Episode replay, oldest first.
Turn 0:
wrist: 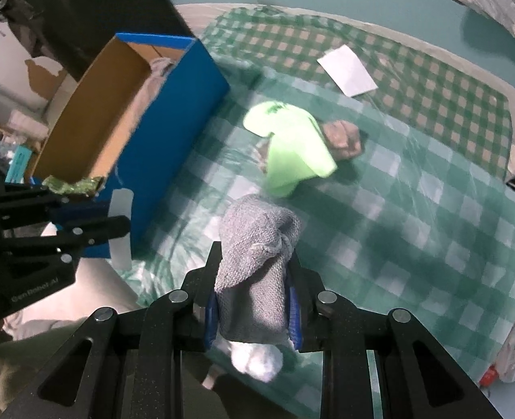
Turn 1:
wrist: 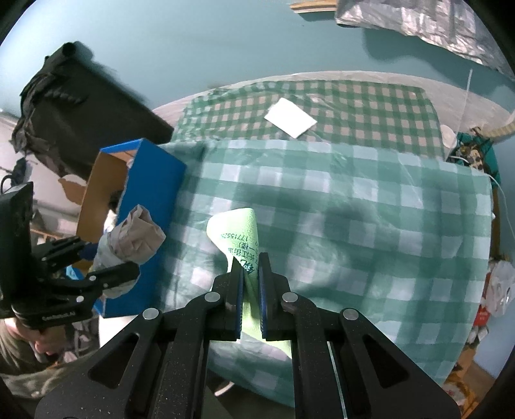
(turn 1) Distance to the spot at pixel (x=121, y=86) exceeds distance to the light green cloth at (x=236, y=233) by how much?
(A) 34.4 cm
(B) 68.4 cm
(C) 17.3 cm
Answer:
B
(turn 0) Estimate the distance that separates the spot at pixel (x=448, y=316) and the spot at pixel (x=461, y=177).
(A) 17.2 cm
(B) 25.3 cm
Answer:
A
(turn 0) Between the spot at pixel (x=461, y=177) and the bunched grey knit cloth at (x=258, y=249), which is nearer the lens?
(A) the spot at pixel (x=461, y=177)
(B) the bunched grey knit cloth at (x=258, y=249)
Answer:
B
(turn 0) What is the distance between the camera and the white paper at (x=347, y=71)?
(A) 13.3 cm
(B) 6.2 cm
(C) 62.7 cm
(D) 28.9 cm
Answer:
C
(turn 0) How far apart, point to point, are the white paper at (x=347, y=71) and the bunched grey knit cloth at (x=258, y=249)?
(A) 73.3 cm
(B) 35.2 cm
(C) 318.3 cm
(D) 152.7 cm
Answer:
A
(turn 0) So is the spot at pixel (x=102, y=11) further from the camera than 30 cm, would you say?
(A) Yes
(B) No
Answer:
A
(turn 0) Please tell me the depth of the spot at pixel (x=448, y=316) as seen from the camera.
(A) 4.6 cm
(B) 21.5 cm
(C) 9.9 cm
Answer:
B
